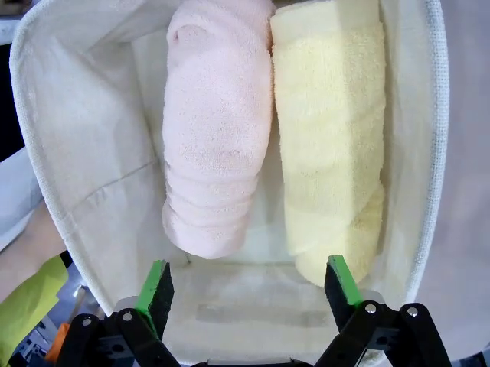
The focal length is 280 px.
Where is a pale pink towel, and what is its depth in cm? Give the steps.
Pixel: (218, 146)
Opposite edges: (162, 127), (269, 130)
Size in the image = √((269 - 162)² + (130 - 127)²) = 107 px
Real size ≈ 7.5 cm
Depth = focal length · real size / size in the image = 280 · 7.5 / 107 = 19.6 cm
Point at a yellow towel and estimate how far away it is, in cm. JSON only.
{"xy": [329, 146], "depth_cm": 16.5}
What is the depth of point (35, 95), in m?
0.14
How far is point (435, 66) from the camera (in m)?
0.08
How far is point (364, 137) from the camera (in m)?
0.16
